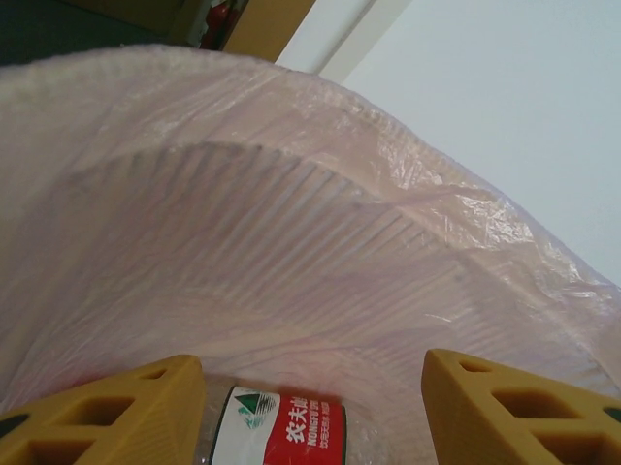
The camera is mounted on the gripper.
**Question:** I'm trying to figure out if point <449, 397> or point <431, 46> is closer to the camera. Which? Tell me briefly.
**Answer:** The nearer one is point <449, 397>.

**Question:** I'm trying to figure out if point <565, 193> or point <488, 426> is closer to the camera. Which? Tell me briefly.
**Answer:** The nearer one is point <488, 426>.

**Question:** I'm trying to figure out if point <599, 238> or point <92, 406> is closer to the camera. Which? Tell me briefly.
**Answer:** The nearer one is point <92, 406>.

**Question:** Check whether the distance from the camera to point <149, 443> exceeds 4 cm. Yes or no?
**Answer:** Yes

